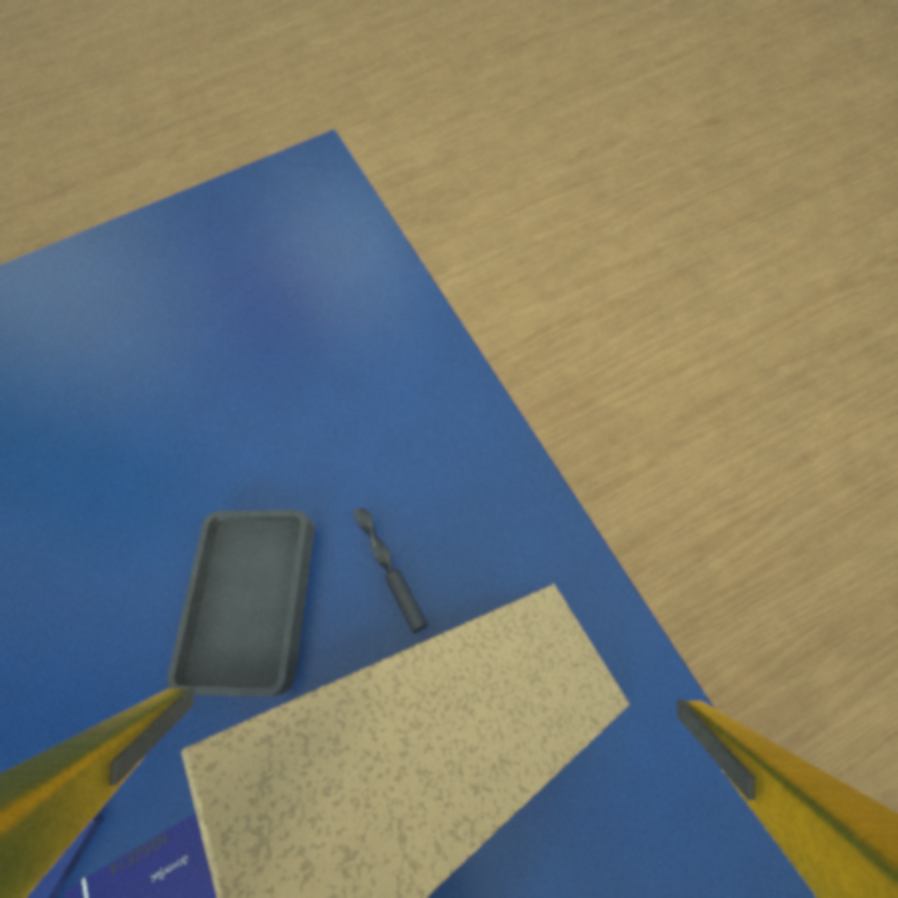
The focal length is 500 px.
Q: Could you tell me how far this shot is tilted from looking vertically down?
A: 25°
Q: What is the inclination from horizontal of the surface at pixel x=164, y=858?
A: 0°
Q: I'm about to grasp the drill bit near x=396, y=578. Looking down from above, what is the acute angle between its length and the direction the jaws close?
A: 59°
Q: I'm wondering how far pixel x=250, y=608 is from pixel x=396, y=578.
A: 0.100 m
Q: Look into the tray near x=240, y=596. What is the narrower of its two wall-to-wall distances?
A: 0.066 m
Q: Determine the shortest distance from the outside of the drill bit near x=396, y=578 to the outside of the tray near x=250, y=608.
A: 0.031 m
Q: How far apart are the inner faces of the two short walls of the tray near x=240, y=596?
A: 0.106 m
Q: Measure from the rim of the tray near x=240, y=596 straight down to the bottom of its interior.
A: 0.012 m
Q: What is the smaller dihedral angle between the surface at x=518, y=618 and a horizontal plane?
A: 44°
